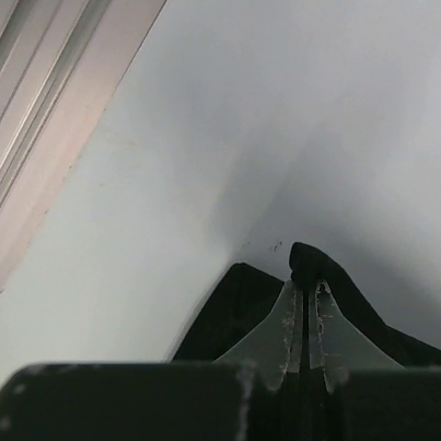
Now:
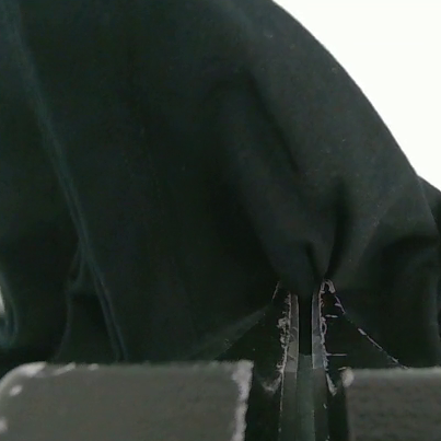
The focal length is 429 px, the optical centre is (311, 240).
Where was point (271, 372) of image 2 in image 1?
on the gripper
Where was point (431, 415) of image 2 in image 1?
on the gripper
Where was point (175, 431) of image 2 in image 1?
on the gripper
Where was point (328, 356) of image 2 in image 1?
on the gripper
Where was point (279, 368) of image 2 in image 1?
on the gripper
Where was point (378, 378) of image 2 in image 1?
on the gripper
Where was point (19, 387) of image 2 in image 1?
on the gripper
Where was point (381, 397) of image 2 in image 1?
on the gripper
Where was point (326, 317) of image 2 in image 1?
on the gripper
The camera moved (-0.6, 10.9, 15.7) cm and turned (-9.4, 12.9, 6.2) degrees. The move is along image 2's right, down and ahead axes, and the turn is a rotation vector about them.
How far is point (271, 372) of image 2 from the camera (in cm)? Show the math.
Same point in image 1: it moves with the camera, so can't triangulate
Estimated depth ≈ 7.3 cm
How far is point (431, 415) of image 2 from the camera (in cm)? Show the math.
Same point in image 1: it moves with the camera, so can't triangulate
Estimated depth ≈ 3.2 cm
